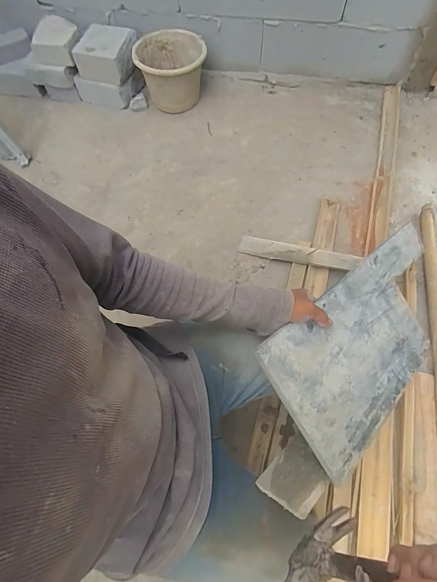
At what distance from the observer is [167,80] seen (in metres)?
1.088

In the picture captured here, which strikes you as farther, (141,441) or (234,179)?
(234,179)

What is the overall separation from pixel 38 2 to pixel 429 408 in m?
2.016

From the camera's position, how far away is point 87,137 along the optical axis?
1.272 metres

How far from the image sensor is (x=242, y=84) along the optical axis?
4.336 feet

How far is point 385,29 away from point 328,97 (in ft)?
0.867

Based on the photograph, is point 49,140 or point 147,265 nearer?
point 147,265

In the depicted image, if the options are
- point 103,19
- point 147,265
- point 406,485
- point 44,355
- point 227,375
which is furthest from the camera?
point 103,19

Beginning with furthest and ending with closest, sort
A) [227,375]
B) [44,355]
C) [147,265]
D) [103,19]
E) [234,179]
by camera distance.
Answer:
[103,19]
[234,179]
[227,375]
[147,265]
[44,355]

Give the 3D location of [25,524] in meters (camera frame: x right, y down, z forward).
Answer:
(-0.126, 0.152, 0.195)

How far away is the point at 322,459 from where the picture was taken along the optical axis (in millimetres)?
446

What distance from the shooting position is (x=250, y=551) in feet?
1.584

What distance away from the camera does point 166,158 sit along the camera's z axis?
1175 mm

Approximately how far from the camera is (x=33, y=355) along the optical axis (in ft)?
0.730

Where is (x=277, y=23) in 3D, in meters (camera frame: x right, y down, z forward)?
(0.226, -1.024, 1.151)

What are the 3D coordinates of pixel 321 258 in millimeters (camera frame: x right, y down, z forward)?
(313, -97, 914)

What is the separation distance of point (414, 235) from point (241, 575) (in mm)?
786

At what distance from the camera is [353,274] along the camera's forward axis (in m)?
0.597

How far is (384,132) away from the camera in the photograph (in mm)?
1143

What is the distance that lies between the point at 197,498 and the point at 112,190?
1013 millimetres

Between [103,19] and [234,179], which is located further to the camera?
[103,19]

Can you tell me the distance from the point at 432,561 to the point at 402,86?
156.2cm

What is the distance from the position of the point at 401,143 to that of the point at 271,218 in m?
0.583
